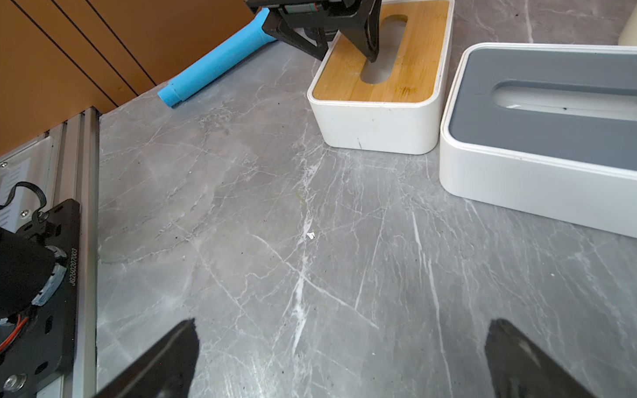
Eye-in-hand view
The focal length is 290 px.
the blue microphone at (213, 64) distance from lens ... 44 cm
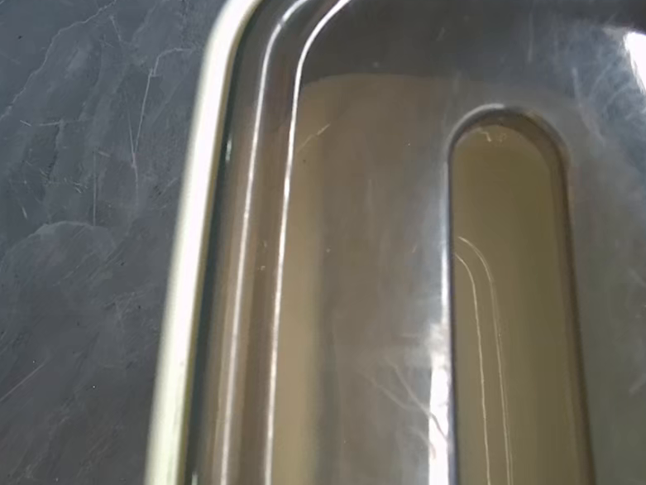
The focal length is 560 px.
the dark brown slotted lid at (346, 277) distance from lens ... 10 cm
